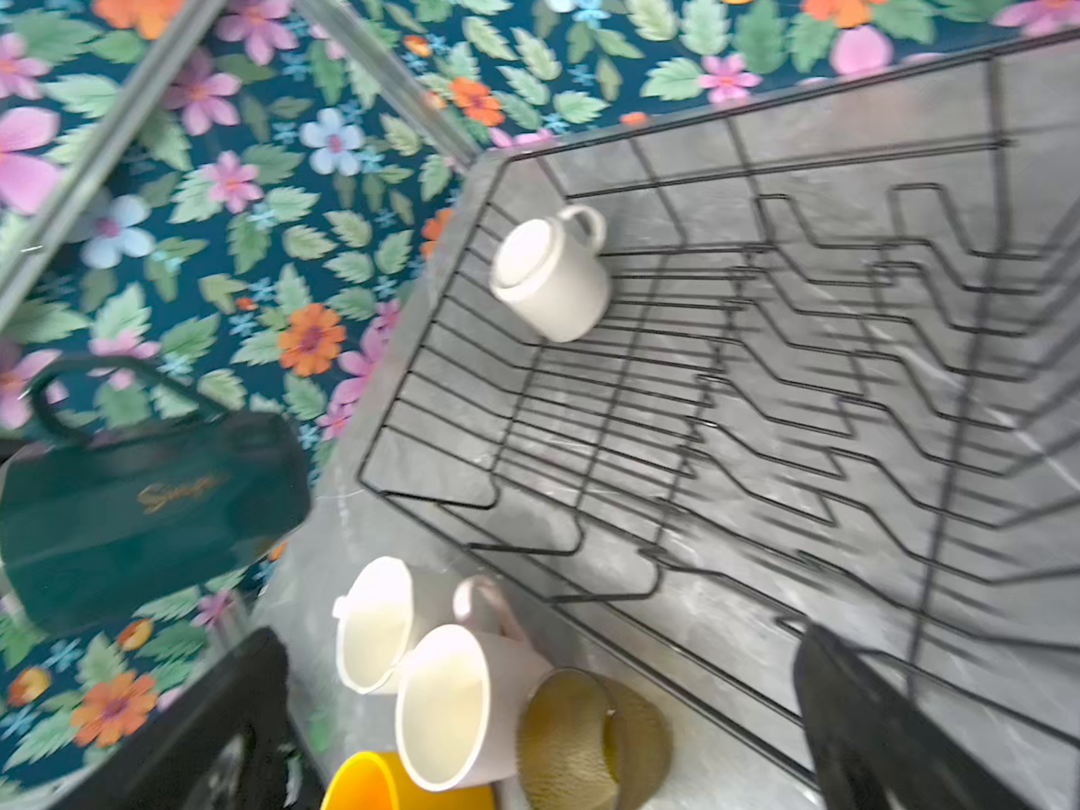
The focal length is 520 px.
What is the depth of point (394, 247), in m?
0.841
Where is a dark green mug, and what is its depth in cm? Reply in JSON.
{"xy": [123, 515], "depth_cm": 22.6}
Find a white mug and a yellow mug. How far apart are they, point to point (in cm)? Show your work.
White mug: pixel (548, 274), depth ≈ 43.2 cm
Yellow mug: pixel (374, 800), depth ≈ 37.6 cm
Offset in the image plane ≈ 38.9 cm
Depth offset = 43.2 − 37.6 = 5.6 cm
Total distance = √(offset in the image plane² + depth offset²) = √(38.9² + 5.6²) = 39.3 cm
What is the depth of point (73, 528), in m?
0.216
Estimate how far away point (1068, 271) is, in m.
0.296
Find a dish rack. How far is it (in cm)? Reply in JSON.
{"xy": [835, 428], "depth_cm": 33.8}
